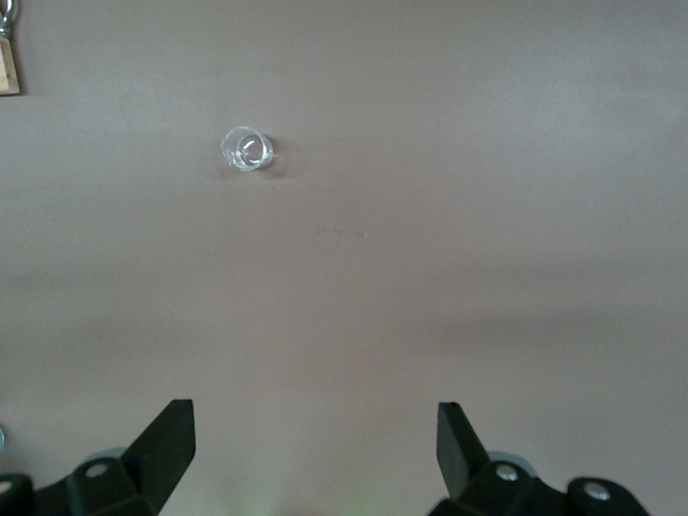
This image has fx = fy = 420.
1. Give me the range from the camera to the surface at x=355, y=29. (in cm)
49.3 centimeters.
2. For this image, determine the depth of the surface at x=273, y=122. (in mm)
515 millimeters.
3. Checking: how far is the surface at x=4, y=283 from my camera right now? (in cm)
55.8 centimeters.
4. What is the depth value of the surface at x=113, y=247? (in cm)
54.8 centimeters.
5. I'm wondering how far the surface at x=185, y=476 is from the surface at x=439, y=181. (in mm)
568 millimeters.
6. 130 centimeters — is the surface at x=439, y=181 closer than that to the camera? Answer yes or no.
Yes.
